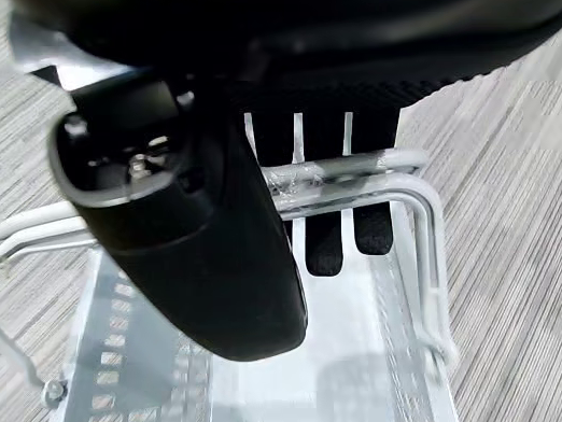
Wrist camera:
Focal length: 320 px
When pixel (145, 275) and pixel (81, 336) are compared by distance to the camera, the closer is pixel (145, 275).
The distance from the camera to pixel (458, 376) is 21 inches.
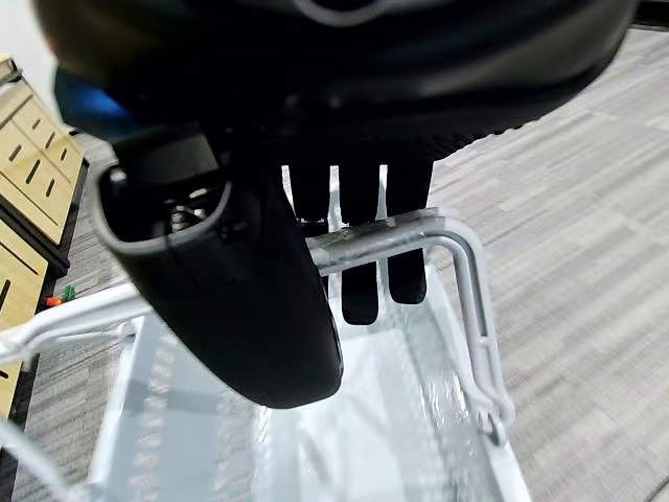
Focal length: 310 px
When pixel (662, 318) and pixel (507, 155) are compared by distance to the camera, the closer is pixel (662, 318).
The distance from the camera to pixel (184, 448) is 11 inches.
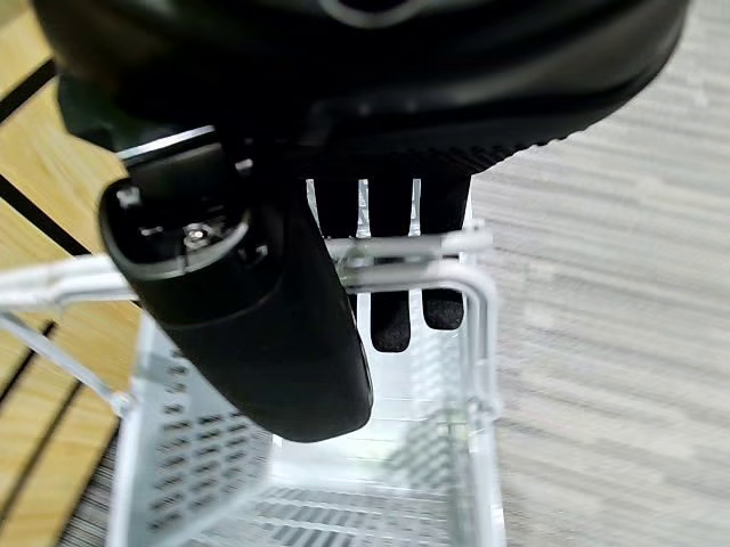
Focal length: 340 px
When pixel (643, 396) and pixel (45, 450) are compared by distance to the camera, the closer is pixel (45, 450).
The distance from the camera to pixel (61, 433) is 18 inches.
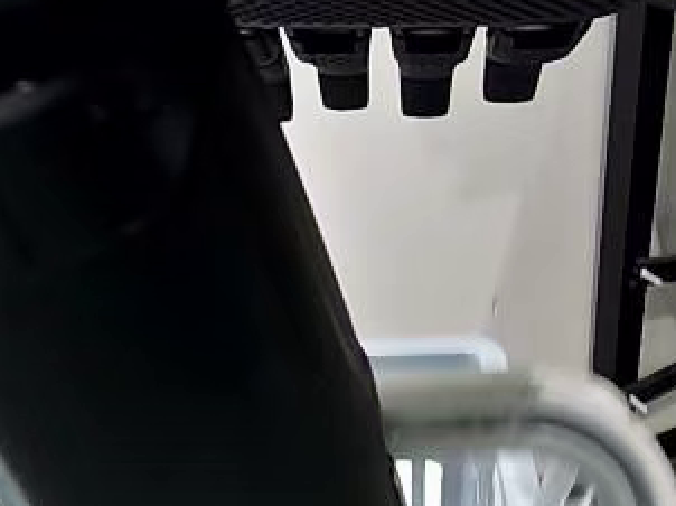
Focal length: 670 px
When pixel (569, 413) and pixel (30, 363) are compared by distance to the camera, the closer is pixel (30, 363).
The distance from the camera to pixel (345, 424) is 3 inches.
